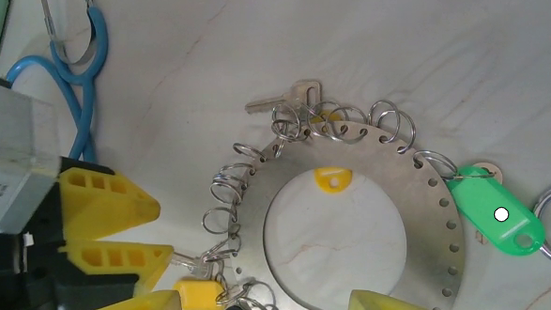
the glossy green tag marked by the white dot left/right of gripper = right
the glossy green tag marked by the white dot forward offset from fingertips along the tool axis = 0.08 m
